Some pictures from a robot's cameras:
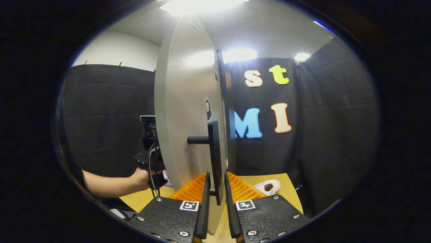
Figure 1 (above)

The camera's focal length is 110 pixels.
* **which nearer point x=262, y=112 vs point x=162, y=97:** point x=162, y=97
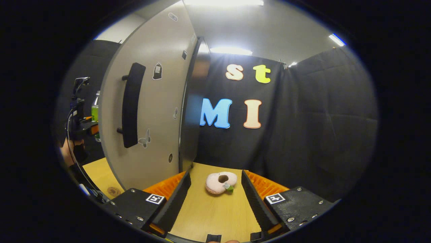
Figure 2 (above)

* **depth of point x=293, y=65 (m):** 0.70
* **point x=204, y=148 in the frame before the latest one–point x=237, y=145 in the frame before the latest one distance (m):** 0.81
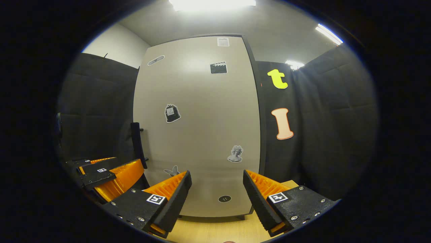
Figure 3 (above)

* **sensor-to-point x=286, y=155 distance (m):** 0.73
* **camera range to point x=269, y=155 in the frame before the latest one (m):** 0.85
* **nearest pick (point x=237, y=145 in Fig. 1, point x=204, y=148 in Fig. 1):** point x=204, y=148 in Fig. 1
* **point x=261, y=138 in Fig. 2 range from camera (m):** 0.90
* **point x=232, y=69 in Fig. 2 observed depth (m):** 0.97
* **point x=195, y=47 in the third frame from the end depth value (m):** 0.16
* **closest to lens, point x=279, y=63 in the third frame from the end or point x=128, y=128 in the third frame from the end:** point x=128, y=128 in the third frame from the end
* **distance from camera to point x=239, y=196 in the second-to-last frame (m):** 0.48
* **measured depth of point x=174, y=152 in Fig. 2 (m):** 0.40
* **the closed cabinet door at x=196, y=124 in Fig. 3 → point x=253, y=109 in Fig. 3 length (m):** 0.14
